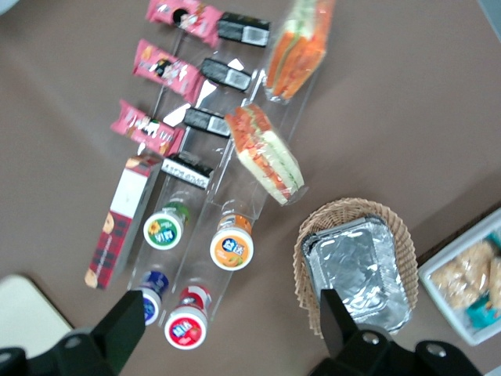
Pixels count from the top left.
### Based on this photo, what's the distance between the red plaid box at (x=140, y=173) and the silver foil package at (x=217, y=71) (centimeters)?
19.9 cm.

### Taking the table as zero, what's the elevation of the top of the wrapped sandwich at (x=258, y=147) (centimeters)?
25.5 cm.

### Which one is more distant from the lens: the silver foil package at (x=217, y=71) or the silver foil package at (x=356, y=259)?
The silver foil package at (x=356, y=259).

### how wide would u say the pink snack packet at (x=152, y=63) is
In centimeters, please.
5.0 cm.

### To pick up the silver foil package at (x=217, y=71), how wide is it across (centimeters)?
2.7 cm.

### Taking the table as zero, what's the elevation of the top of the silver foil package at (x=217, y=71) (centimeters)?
14.6 cm.

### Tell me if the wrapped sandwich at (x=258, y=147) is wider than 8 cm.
No.

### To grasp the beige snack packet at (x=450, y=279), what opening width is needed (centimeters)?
5.0 cm.

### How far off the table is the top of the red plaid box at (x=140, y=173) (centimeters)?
11.5 cm.

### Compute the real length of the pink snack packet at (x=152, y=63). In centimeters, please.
11.7 cm.

